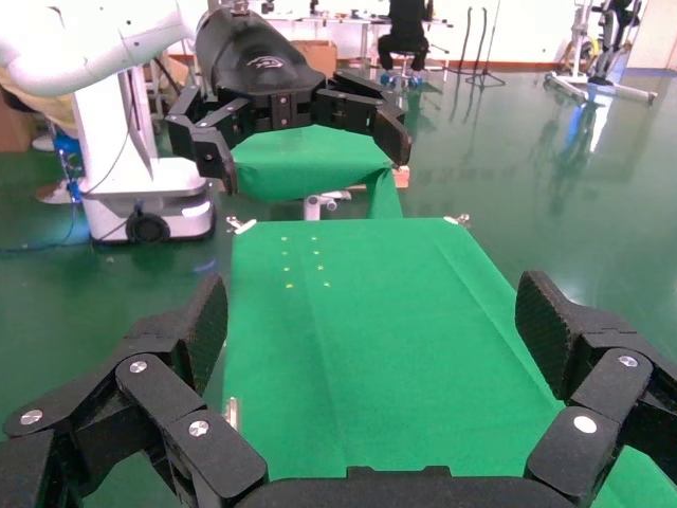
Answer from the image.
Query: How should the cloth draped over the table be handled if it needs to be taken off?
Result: Release the clips at its edges first, then lift it off gently so it doesn't snag or tear.
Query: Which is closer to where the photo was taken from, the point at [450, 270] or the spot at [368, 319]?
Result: The spot at [368, 319]
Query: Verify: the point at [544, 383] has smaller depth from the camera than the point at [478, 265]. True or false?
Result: True
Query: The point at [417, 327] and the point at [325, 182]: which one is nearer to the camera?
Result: The point at [417, 327]
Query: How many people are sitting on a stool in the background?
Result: There is one person sitting on a stool.
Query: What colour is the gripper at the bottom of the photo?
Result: Black
